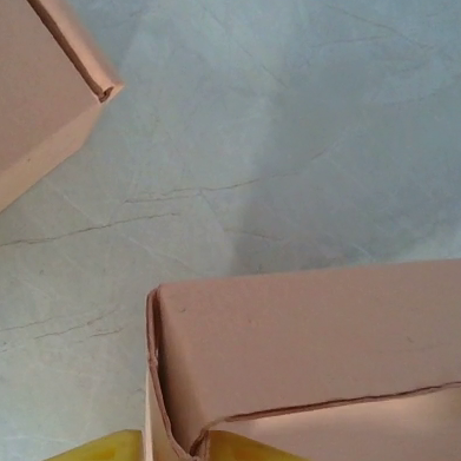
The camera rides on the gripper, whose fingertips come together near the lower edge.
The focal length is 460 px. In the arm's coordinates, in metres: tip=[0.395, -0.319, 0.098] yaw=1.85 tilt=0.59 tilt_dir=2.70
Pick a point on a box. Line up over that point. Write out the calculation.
Box: pixel (403, 376)
Where the gripper would land: (85, 378)
Error right in the picture: about 0.035 m
Error up in the picture: about 0.018 m
Picture right, in the arm's axes = (cos(yaw), sin(yaw)) = (cos(1.85), sin(1.85)) = (-0.276, 0.961)
Picture up, in the arm's axes = (-sin(yaw), cos(yaw)) = (-0.961, -0.276)
Move = error right * picture right + error up * picture up = 0.035 * (-0.276, 0.961) + 0.018 * (-0.961, -0.276) = (-0.027, 0.029) m
New position = tip + move = (0.395, -0.319) + (-0.027, 0.029) = (0.368, -0.290) m
Distance to move = sqrt((-0.027)^2 + 0.029^2) = 0.040 m
Lined up to begin with (within 0.02 m)? 0.040 >= 0.02, so no
